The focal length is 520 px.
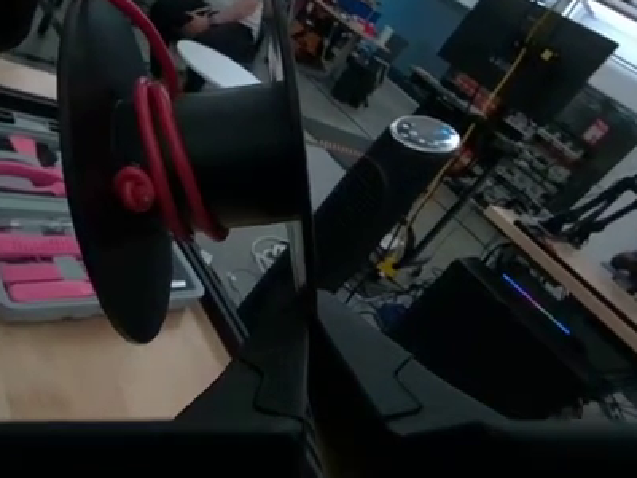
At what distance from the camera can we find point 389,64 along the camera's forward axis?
4969 millimetres

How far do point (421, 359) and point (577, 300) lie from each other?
0.70m

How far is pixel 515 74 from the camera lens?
2361 mm

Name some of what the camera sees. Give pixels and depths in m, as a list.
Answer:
- black spool [249,155]: 0.108 m

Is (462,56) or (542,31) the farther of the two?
(462,56)

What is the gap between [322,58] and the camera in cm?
510.3

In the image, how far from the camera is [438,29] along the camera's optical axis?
15.584 feet

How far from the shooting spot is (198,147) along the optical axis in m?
0.11

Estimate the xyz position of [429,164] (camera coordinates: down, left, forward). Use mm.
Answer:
(-129, -188, 926)

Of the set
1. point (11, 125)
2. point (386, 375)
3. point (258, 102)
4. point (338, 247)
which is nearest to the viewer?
point (386, 375)

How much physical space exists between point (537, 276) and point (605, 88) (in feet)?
9.38

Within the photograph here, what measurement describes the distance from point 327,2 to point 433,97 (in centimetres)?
289.2

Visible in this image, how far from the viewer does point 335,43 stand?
5025 mm

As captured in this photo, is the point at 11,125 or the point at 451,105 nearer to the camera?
the point at 11,125

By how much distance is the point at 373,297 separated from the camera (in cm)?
253.4

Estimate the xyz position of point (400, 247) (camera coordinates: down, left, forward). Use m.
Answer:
(0.043, -0.406, 2.710)

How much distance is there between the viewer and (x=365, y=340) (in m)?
0.08

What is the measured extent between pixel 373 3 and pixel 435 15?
2.003ft
